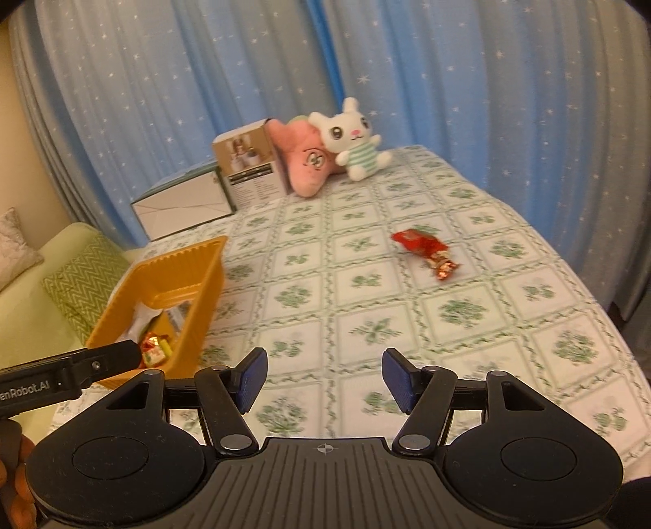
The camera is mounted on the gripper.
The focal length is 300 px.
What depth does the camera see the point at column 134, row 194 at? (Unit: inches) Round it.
46 in

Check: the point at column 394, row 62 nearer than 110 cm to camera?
Yes

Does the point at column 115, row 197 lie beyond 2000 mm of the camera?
No

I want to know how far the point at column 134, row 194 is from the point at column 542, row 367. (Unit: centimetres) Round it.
153 cm

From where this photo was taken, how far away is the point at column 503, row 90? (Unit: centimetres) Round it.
62 cm

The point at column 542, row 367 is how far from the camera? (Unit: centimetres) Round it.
23 cm

